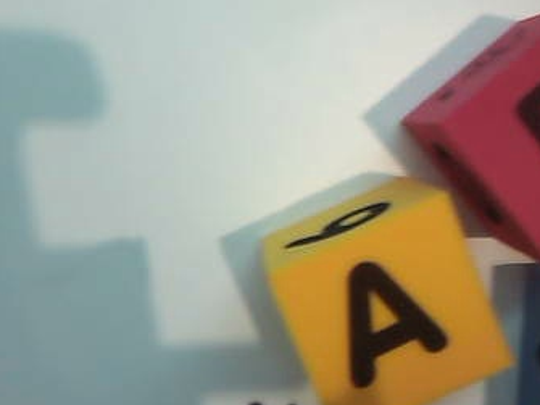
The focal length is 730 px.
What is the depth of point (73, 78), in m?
0.221
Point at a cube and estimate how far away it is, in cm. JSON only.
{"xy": [378, 288], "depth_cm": 18.3}
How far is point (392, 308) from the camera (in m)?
0.184
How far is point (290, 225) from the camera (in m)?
0.231
